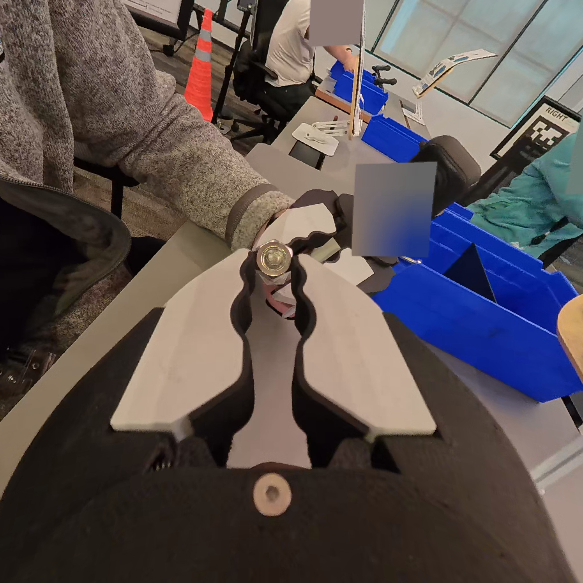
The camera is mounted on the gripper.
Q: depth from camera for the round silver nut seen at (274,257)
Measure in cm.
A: 13.9 centimetres, roughly.
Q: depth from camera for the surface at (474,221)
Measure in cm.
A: 134.2 centimetres, roughly.
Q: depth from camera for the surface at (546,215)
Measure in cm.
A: 123.3 centimetres, roughly.
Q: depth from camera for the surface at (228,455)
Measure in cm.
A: 24.1 centimetres, roughly.
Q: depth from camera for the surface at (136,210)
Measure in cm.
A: 148.0 centimetres, roughly.
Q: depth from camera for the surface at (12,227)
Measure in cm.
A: 22.9 centimetres, roughly.
